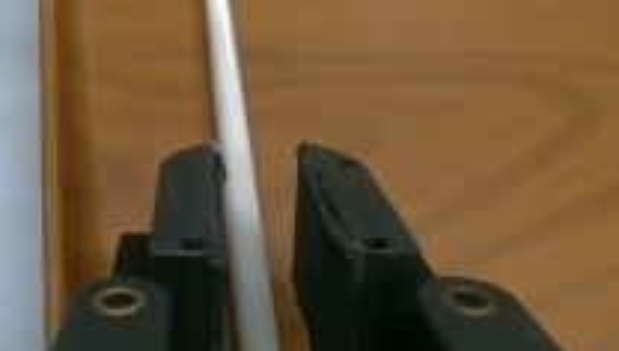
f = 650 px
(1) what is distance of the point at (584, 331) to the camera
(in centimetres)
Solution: 12.8 cm
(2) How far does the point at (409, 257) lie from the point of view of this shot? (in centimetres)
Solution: 7.5 cm
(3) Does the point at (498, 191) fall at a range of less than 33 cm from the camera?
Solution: yep
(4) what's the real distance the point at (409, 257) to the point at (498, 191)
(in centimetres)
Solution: 7.0 cm
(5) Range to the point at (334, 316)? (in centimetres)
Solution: 8.0 cm
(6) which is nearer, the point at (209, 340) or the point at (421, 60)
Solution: the point at (209, 340)
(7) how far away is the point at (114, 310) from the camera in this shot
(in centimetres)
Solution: 6.5 cm
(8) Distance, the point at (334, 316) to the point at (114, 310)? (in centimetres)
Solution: 2.7 cm
